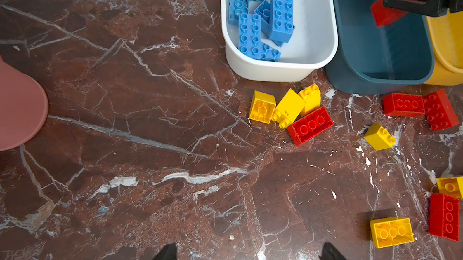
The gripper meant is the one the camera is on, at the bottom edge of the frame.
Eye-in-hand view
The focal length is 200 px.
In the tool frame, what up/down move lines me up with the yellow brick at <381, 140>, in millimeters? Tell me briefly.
Shift 47 mm down.

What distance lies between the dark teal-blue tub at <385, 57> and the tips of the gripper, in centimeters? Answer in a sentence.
The Euclidean distance from the gripper fingertips to the dark teal-blue tub at <385, 57> is 43.0 cm.

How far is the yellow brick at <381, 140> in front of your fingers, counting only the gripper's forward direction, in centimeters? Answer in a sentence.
The forward distance from the fingertips along the tool axis to the yellow brick at <381, 140> is 21.6 cm.

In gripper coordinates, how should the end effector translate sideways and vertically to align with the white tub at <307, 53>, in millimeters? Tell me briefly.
Go 100 mm to the right and 65 mm up.

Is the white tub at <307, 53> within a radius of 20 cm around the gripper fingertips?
No

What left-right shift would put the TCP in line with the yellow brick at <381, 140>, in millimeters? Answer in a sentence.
Seen from the wrist camera, the yellow brick at <381, 140> is offset from the fingertips by 211 mm to the right.

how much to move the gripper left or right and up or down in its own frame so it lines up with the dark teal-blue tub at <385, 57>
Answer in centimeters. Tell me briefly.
It's 26.0 cm to the right and 5.6 cm up.

